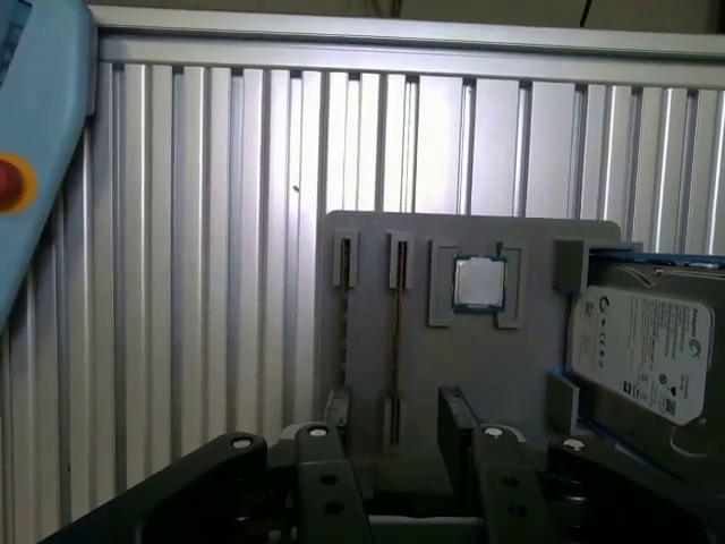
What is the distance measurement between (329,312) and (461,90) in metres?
0.177

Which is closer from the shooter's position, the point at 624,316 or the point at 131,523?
the point at 131,523

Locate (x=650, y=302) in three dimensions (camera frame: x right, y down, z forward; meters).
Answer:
(0.148, 0.013, 0.228)

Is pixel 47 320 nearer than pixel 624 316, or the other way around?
pixel 624 316

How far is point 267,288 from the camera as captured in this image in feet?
1.024

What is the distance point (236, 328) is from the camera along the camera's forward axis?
314 millimetres

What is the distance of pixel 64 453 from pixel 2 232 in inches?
6.32

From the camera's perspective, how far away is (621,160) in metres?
0.312

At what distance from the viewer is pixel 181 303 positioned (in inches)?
12.25

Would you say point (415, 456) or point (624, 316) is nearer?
point (624, 316)

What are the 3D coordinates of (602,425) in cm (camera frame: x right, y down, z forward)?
(14.3, 8.9, 26.7)

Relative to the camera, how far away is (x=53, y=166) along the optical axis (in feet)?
0.892

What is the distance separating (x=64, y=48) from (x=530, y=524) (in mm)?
334

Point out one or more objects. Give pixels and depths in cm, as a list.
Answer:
- ram [395, 341]: 30.8 cm
- flat grey plastic tray [515, 375]: 31.3 cm

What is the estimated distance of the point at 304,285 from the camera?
0.313 m

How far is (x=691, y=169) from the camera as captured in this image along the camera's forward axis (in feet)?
1.031

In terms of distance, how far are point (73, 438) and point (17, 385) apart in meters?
0.053

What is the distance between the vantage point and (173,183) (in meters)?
0.305
